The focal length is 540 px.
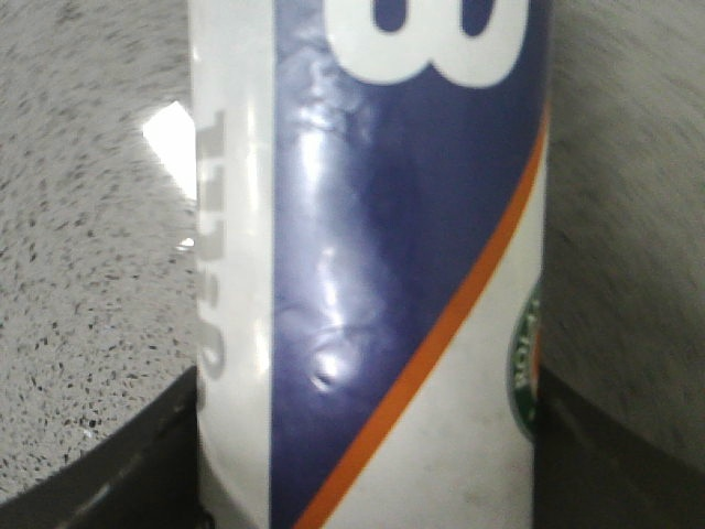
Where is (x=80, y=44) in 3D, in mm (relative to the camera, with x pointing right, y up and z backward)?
(-82, 62, -161)

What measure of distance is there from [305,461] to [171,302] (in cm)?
10.3

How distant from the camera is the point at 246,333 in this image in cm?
7.5

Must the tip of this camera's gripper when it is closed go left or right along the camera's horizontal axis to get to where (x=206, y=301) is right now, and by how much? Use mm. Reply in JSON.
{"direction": "left", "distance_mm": 23}

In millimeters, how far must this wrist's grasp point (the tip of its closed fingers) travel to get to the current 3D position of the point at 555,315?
71

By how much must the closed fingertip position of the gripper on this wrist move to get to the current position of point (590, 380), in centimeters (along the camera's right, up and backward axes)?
(6.7, -0.5, -4.0)

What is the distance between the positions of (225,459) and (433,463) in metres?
0.029

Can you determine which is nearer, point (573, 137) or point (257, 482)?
point (257, 482)

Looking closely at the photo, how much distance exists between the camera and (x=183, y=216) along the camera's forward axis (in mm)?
161

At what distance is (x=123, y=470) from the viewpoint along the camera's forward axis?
0.220 ft

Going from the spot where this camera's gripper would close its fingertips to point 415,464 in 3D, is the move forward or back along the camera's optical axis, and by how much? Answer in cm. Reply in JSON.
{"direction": "back", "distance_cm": 4.5}

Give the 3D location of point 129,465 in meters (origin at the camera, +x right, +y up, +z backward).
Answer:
(-0.028, -0.027, -0.068)

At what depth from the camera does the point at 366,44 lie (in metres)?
0.069

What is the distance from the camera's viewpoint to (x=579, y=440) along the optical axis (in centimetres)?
7.4

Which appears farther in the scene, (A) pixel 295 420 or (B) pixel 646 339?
(B) pixel 646 339

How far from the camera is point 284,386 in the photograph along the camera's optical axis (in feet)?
0.238

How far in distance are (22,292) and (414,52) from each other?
149mm

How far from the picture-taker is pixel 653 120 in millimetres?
152

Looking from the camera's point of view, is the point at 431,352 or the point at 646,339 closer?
the point at 431,352

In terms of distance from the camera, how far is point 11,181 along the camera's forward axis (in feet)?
0.535

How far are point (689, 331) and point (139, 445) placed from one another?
0.486 ft

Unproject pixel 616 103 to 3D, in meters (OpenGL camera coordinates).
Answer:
(0.073, 0.042, -0.152)

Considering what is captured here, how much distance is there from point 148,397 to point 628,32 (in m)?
0.174

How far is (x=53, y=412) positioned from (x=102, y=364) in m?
0.022

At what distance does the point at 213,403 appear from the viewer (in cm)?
8.0
